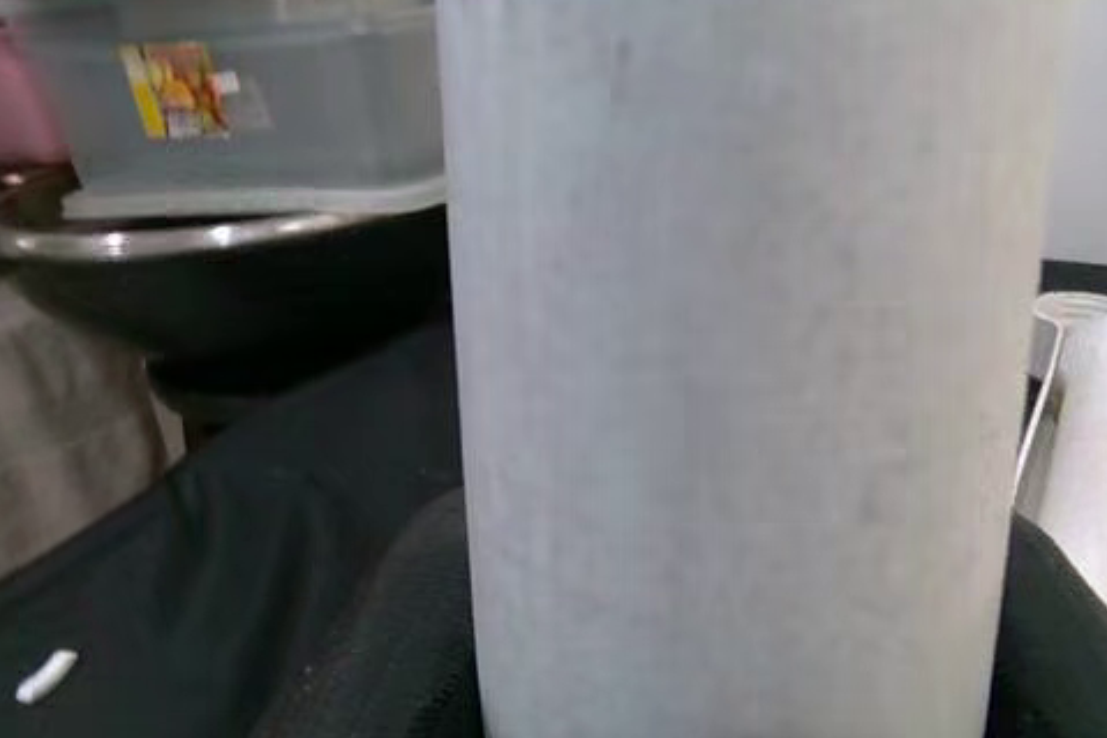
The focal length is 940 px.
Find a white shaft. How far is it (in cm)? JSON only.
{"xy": [752, 86], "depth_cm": 4.9}
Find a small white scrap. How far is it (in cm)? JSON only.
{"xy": [42, 683], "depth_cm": 29.4}
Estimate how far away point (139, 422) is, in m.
0.724
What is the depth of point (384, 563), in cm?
7.3
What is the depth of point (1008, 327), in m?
0.054
